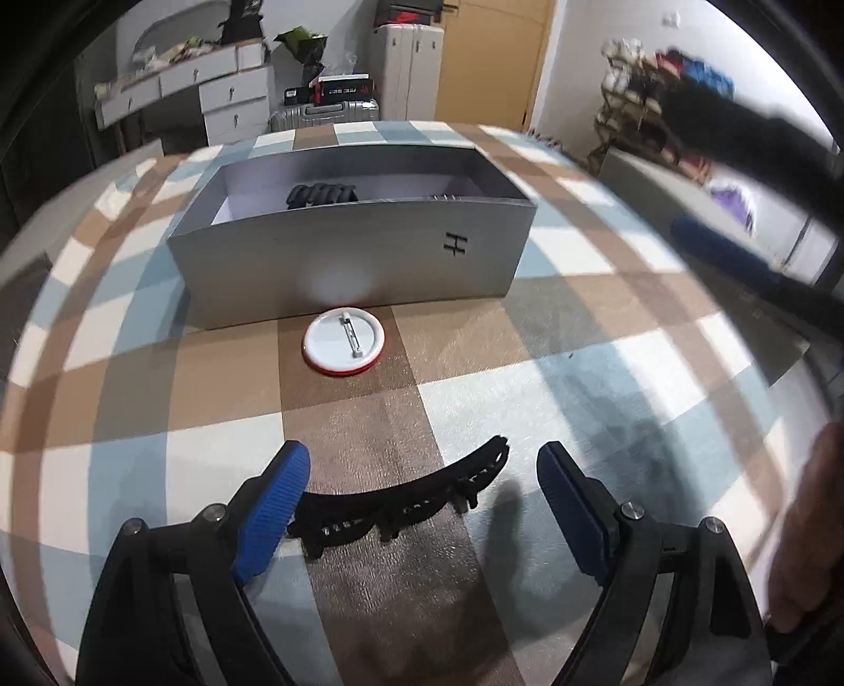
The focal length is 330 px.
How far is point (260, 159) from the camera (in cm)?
16.5
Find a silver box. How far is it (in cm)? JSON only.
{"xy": [438, 225], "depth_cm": 14.1}
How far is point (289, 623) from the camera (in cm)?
8.3
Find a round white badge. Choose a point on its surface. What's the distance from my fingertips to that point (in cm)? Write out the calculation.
Where the fingertips would meet: pixel (422, 445), depth ~ 13.1 cm
Round white badge: pixel (344, 341), depth ~ 15.7 cm
Forward = object depth - fingertip depth = 15.7 - 13.1 = 2.6 cm
Right of the fingertips ~ -3.8 cm
Down from the fingertips ~ -4.4 cm
Straight-line distance = sqrt(forward**2 + right**2 + down**2) = sqrt(2.6**2 + (-3.8)**2 + (-4.4)**2) = 6.4 cm
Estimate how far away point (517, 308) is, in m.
0.187
